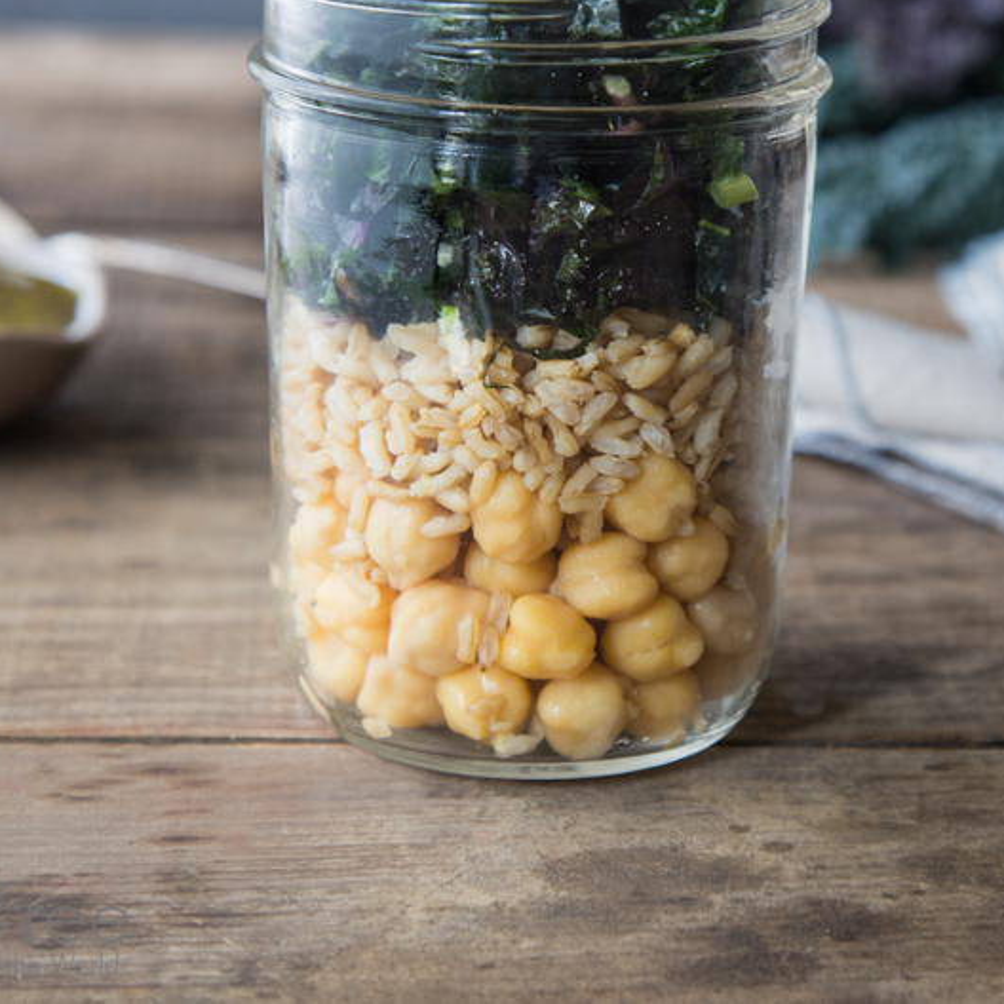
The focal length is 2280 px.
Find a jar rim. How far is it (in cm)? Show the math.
Position in the image: (539, 35)
Edge pixels: (265, 31), (810, 38)
Apparent size = √((810 − 265)² + (38 − 31)²) = 545 px
Physical size ≈ 8.5 cm
Distance from the camera = focal length × physical size / apparent size = 2280 × 8.5 / 545 = 35.6 cm
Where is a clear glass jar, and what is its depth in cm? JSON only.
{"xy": [533, 348], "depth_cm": 35.7}
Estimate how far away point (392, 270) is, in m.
0.36
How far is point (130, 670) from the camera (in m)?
0.41
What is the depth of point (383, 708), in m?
0.38
